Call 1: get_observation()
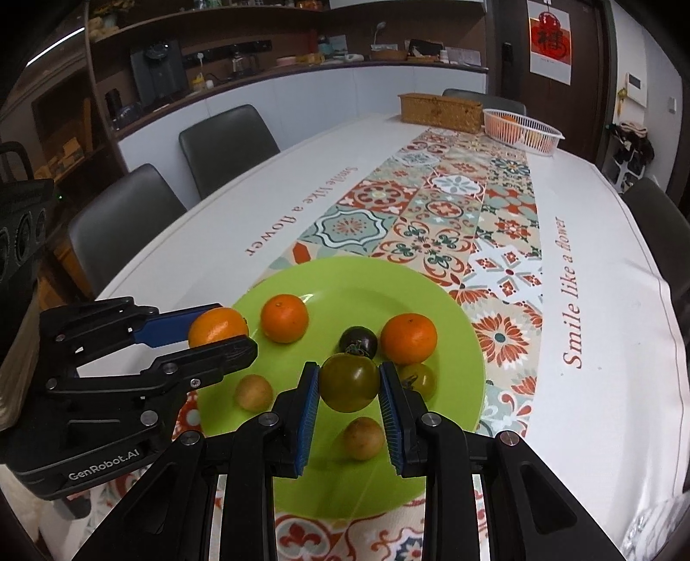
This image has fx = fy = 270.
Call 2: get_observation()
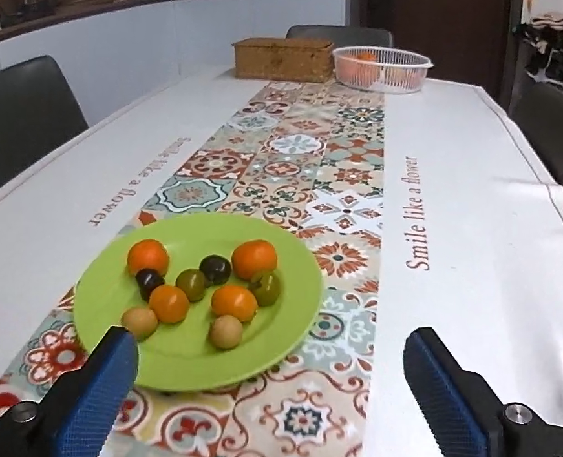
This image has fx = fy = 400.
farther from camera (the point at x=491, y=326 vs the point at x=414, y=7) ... the point at x=414, y=7
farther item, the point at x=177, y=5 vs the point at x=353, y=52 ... the point at x=177, y=5
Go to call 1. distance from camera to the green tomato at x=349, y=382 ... 10.7 centimeters
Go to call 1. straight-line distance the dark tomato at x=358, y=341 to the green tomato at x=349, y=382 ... 8.0 centimeters
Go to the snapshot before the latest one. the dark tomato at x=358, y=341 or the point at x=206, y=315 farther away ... the dark tomato at x=358, y=341
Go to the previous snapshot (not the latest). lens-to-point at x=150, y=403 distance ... 7.2 centimeters
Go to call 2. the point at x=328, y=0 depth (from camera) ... 166.6 centimeters
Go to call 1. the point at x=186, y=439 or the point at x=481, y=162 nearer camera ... the point at x=186, y=439
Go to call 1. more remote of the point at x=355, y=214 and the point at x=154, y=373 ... the point at x=355, y=214
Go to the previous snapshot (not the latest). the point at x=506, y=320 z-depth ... 21.2 centimeters
